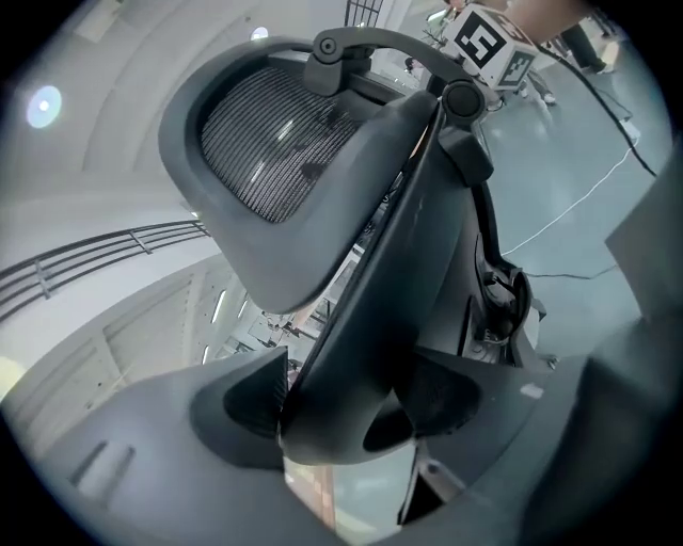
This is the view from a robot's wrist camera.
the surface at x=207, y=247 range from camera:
2.12m
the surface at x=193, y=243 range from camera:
1.93m
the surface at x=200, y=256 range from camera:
1.87m
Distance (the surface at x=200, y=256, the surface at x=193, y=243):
0.32m
